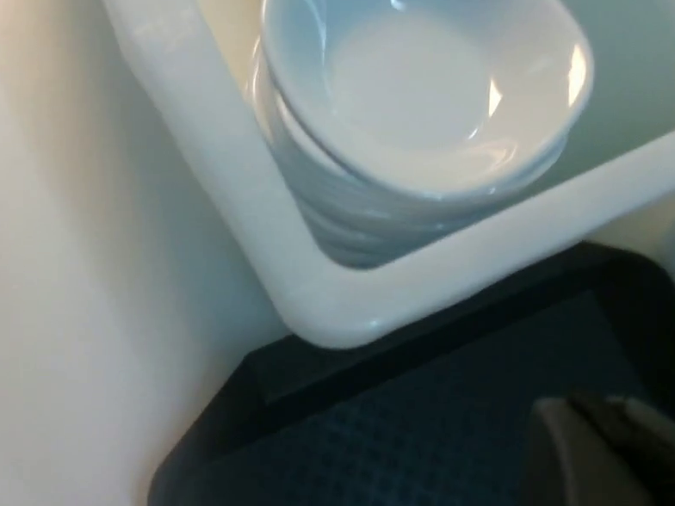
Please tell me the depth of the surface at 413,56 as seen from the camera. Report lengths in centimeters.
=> 33.7 centimeters
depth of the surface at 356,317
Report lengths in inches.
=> 10.7 inches
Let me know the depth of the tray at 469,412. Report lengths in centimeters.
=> 41.0 centimeters
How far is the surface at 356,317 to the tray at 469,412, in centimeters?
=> 16.4 centimeters
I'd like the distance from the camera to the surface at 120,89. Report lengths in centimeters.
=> 44.0 centimeters
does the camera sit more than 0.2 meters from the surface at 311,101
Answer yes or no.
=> yes
